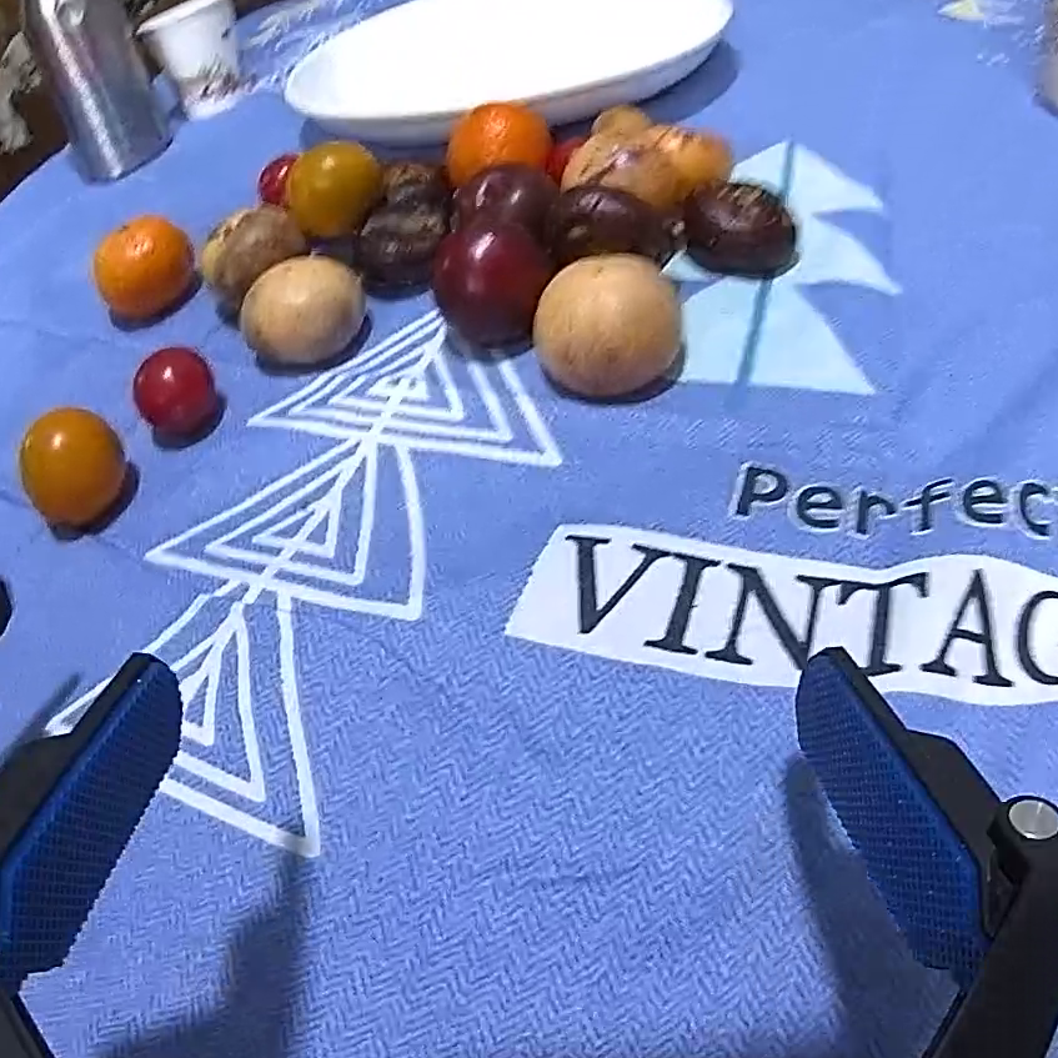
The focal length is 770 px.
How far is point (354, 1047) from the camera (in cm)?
11.3
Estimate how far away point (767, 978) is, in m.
0.11
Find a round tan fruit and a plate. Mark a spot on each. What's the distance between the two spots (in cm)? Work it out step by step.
Round tan fruit: at (608, 320), depth ≈ 20.9 cm
Plate: at (566, 44), depth ≈ 43.0 cm
Offset in the image plane ≈ 21.2 cm
Depth offset = 43.0 − 20.9 = 22.1 cm
Straight-line distance = √(offset in the image plane² + depth offset²) = √(21.2² + 22.1²) = 30.6 cm
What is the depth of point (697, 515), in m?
0.19
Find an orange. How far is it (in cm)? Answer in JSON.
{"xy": [144, 264], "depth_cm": 29.6}
